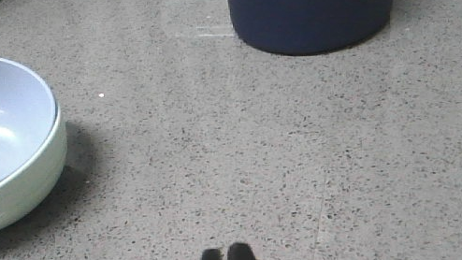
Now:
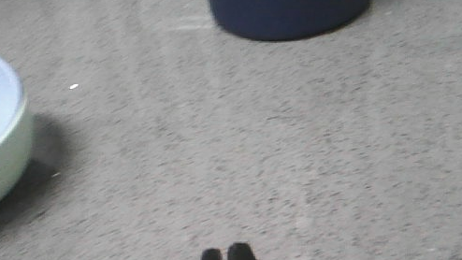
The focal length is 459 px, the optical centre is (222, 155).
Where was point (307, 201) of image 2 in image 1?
[328, 216]
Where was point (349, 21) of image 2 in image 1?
[369, 36]
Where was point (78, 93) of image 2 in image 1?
[105, 102]
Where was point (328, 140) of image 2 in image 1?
[349, 156]
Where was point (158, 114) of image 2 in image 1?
[183, 125]
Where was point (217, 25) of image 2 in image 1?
[238, 38]
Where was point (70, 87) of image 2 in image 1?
[98, 96]
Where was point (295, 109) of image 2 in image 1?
[316, 125]
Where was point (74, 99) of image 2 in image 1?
[102, 108]
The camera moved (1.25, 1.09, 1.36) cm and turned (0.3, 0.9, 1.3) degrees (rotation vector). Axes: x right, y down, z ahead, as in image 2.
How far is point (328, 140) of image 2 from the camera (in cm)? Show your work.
Match in image 1: (349, 156)
Lens distortion: small
Corrected for the turn = (349, 156) rotated by (-0.3, -0.9, -1.3) degrees = (341, 156)
Disparity in y = 156 − 140 = 16 px
Pixels from centre = 156 − 155 = 1 px
Depth = (focal length × move down − pixels from centre × move ahead) / disparity = (459 × 1.09 − 1 × 1.36) / 16 = (500.31 − 1.36) / 16 = 498.95 / 16 = 31.2 cm
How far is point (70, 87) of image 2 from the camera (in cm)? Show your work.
Match in image 1: (98, 96)
Lens distortion: small
Corrected for the turn = (98, 96) rotated by (-0.3, -0.9, -1.3) degrees = (89, 101)
Disparity in x = 89 − 70 = 19 px
Pixels from centre = 89 − 222 = -133 px
Depth = (focal length × move right − pixels from centre × move ahead) / disparity = (459 × 1.25 − (-133) × 1.36) / 19 = (573.75 − (-180.88)) / 19 = 754.63 / 19 = 39.7 cm
